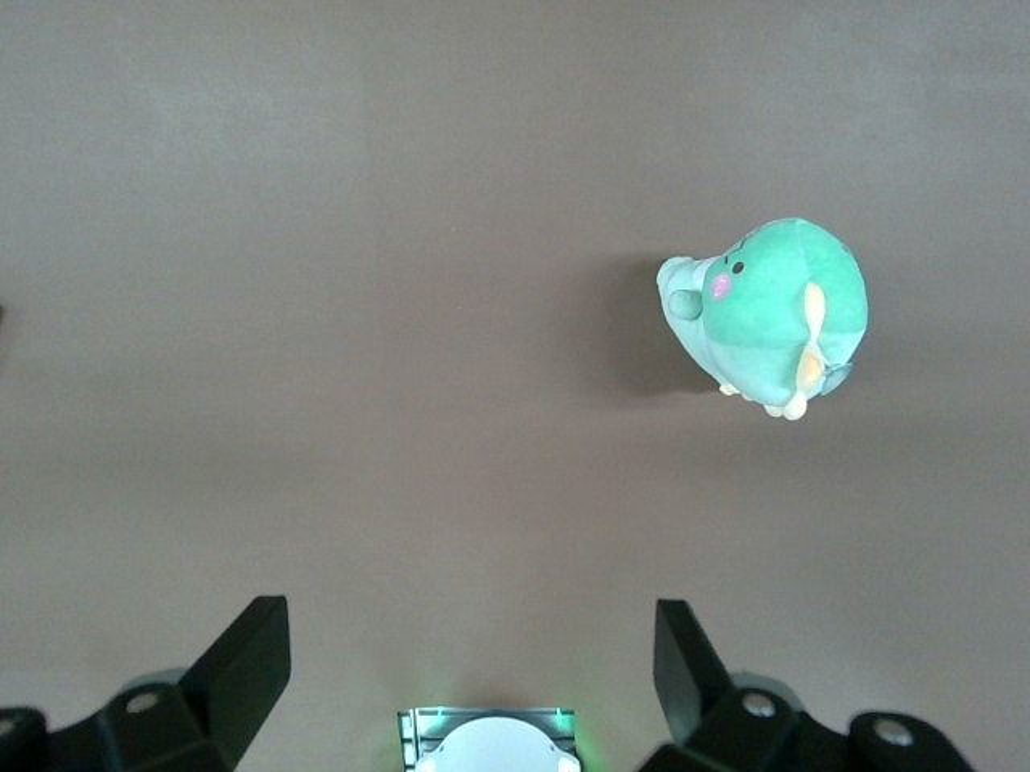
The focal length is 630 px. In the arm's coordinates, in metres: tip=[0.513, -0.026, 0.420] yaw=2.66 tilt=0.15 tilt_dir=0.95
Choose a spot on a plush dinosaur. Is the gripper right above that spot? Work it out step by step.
Plush dinosaur: pixel (770, 314)
Going straight down, the gripper lands at: (511, 332)
Error right in the image: about 0.167 m
Error up in the image: about 0.042 m
Image right, in the arm's axes = (cos(yaw), sin(yaw)) = (cos(2.66), sin(2.66)) = (-0.886, 0.463)
Image up, in the arm's axes = (-sin(yaw), cos(yaw)) = (-0.463, -0.886)
Move = error right * image right + error up * image up = 0.167 * (-0.886, 0.463) + 0.042 * (-0.463, -0.886) = (-0.167, 0.040) m
New position = tip + move = (0.513, -0.026) + (-0.167, 0.040) = (0.346, 0.014) m
Length of the move = sqrt((-0.167)^2 + 0.040^2) = 0.172 m
Lined up (within 0.02 m)? 0.172 >= 0.02, so no
